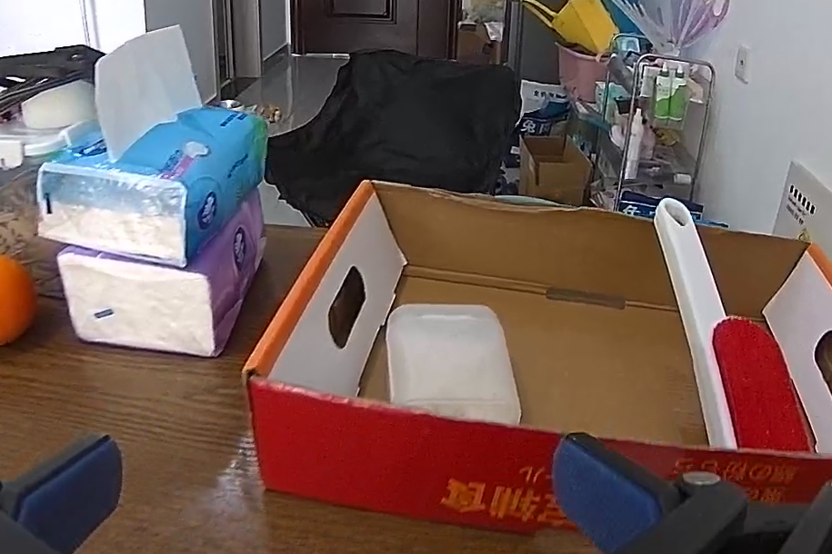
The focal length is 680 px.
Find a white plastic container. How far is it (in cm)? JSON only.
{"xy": [450, 360], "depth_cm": 33.7}
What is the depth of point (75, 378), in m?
0.39
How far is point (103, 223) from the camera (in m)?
0.37
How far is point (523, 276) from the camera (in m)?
0.47
